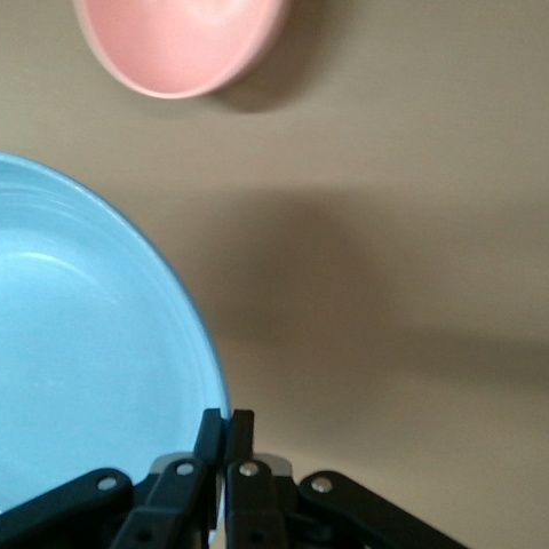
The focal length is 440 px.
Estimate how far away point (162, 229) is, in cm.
35.1
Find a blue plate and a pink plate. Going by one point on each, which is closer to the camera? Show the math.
Blue plate: at (53, 353), depth ~ 20.5 cm
Pink plate: at (169, 48), depth ~ 28.5 cm
Comparison: 20.5 < 28.5
Answer: blue plate
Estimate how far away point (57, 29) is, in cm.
33.8
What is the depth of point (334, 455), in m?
0.345
